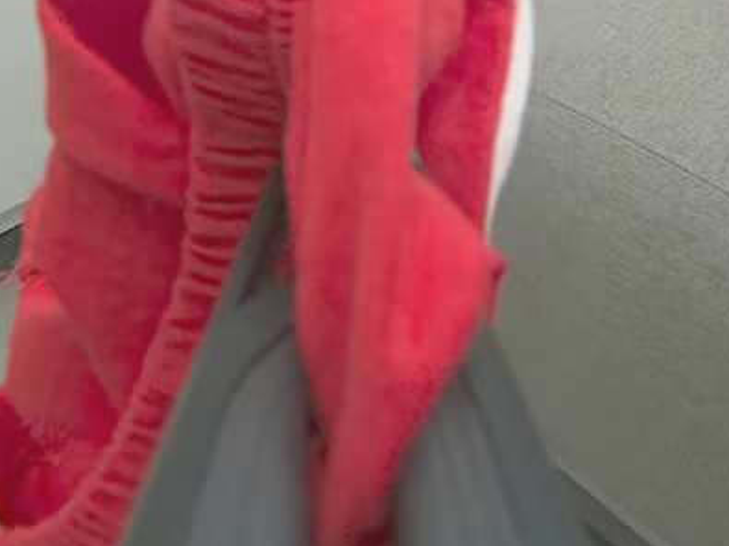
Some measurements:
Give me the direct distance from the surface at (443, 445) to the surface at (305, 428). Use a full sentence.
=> The surface at (443, 445) and the surface at (305, 428) sit about 1.1 centimetres from each other.
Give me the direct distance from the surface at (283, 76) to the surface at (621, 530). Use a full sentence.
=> The surface at (283, 76) and the surface at (621, 530) sit about 53.7 centimetres from each other.
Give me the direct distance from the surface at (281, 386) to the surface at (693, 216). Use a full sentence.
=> The surface at (281, 386) and the surface at (693, 216) sit about 38.8 centimetres from each other.
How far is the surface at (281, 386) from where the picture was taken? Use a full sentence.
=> Looking through the camera, the surface at (281, 386) is about 7.2 centimetres away.
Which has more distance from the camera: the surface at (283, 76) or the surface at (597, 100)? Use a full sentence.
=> Of the surface at (597, 100) and the surface at (283, 76), the one farther from the camera is the surface at (597, 100).
